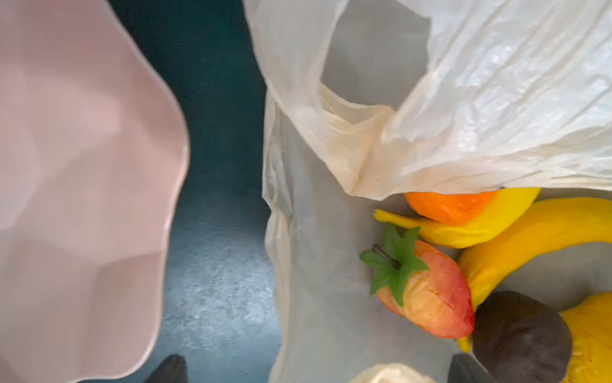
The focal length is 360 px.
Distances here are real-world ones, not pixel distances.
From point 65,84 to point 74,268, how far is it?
0.294 ft

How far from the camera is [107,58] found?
167 mm

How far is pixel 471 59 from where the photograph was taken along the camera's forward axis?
9.6 cm

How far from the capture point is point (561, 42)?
0.093 metres

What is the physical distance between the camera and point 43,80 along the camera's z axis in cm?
18.5

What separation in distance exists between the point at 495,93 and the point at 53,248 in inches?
8.79

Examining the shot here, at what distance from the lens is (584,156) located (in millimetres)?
112

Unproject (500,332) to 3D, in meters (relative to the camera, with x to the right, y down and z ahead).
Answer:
(0.121, 0.081, 0.224)

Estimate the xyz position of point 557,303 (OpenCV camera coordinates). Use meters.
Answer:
(0.182, 0.075, 0.258)

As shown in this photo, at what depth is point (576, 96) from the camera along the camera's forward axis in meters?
0.100

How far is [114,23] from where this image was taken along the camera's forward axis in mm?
151

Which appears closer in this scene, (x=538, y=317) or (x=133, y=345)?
(x=133, y=345)

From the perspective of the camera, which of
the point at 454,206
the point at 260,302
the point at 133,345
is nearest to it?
the point at 133,345

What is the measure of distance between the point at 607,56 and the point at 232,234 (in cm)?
19.5

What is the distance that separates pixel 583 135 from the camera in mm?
107

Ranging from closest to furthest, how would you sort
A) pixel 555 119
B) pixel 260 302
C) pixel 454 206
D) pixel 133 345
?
pixel 555 119 < pixel 133 345 < pixel 454 206 < pixel 260 302

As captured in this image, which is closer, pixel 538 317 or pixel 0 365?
pixel 0 365

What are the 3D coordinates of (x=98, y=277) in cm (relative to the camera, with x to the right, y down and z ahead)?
(-10.8, 4.2, 19.5)

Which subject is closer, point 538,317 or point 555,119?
point 555,119

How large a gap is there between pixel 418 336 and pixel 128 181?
21.1cm

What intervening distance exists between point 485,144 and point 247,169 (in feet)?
0.473

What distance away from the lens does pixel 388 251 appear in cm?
23.0
